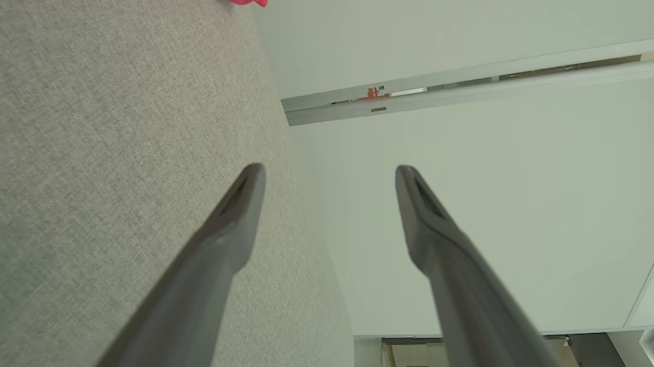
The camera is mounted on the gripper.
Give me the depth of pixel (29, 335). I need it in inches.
4.8 inches.
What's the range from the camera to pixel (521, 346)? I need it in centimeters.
5.8 centimeters.
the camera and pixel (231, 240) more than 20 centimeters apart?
Nope.
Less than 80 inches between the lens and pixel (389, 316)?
Yep.
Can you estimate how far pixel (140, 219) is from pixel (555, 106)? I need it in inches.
32.0 inches.
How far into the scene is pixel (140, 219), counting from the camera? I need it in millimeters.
172 millimeters.
